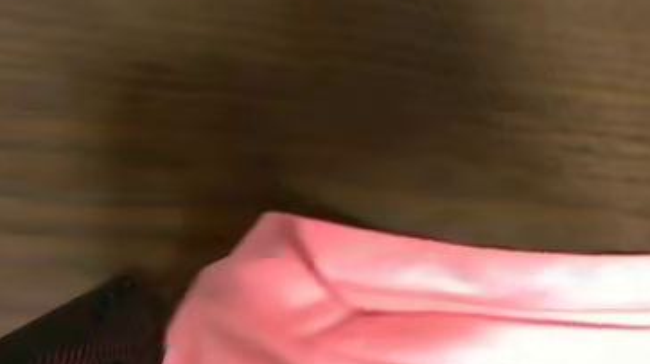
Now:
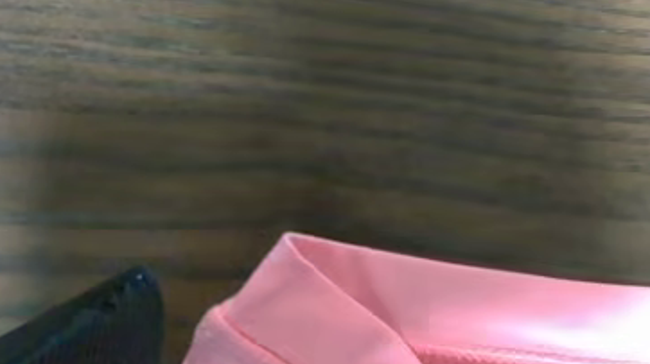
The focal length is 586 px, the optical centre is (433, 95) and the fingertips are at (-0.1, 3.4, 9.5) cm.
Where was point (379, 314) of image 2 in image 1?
[323, 271]
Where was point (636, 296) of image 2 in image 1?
[520, 259]
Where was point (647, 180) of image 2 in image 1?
[530, 173]
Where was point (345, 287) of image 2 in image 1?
[302, 252]
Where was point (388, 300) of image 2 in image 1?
[332, 260]
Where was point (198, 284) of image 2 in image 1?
[194, 248]
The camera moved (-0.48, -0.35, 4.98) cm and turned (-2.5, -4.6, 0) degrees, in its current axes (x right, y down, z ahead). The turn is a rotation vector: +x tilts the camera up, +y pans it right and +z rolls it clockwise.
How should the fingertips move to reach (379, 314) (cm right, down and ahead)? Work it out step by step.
In image 1: (323, 271)
Lens distortion: small
Without the rotation = (323, 271) rotated by (2.5, 4.6, 0) degrees = (372, 242)
Parallax in y = 242 − 314 = -72 px
Pixels from centre = 242 − 95 = 147 px
Depth = (focal length × move down − pixels from centre × move ahead) / parallax = (586 × (-0.35) − 147 × 4.98) / (-72) = (-205.1 − 732.06) / (-72) = -937.16 / (-72) = 13.0 cm
Right of the camera = (x − centre x) × depth / focal length = (379 − 433) × 13.0 / 586 = -1.2 cm
Down from the camera = (y − centre y) × depth / focal length = (314 − 95) × 13.0 / 586 = 4.9 cm
From the fingertips = (right, down, depth) − fingertips = (-1.2, 4.9, 13.0) − (-0.1, 3.4, 9.5) = (-1.1, 1.5, 3.5) cm
Between the fingers? no
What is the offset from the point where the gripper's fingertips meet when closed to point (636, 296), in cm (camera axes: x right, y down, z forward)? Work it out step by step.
In image 1: (520, 259)
Lens distortion: small
Without the rotation = (520, 259) rotated by (2.5, 4.6, 0) degrees = (568, 234)
Parallax in x = 568 − 636 = -68 px
Pixels from centre = 568 − 433 = 135 px
Depth = (focal length × move right − pixels from centre × move ahead) / parallax = (586 × (-0.48) − 135 × 4.98) / (-68) = (-281.28 − 672.3) / (-68) = -953.58 / (-68) = 14.0 cm
Right of the camera = (x − centre x) × depth / focal length = (636 − 433) × 14.0 / 586 = 4.8 cm
Down from the camera = (y − centre y) × depth / focal length = (296 − 95) × 14.0 / 586 = 4.8 cm
From the fingertips = (right, down, depth) − fingertips = (4.8, 4.8, 14.0) − (-0.1, 3.4, 9.5) = (4.9, 1.4, 4.5) cm
Between the fingers? no
